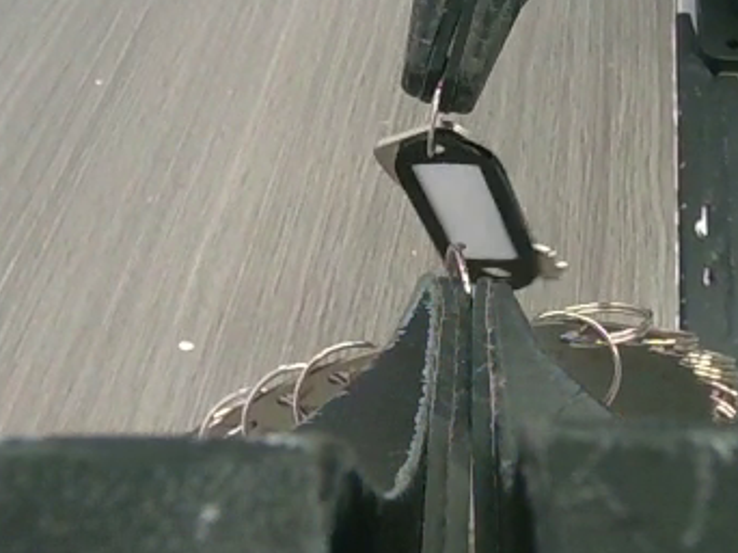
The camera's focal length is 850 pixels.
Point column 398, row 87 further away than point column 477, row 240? yes
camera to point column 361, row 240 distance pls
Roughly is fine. Roughly 36 centimeters from the viewpoint.
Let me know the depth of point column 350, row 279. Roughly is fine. 35 centimeters, roughly.
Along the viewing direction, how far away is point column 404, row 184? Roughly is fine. Point column 404, row 184 sits about 16 centimeters away.
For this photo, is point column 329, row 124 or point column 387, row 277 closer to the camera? The nearer one is point column 387, row 277.
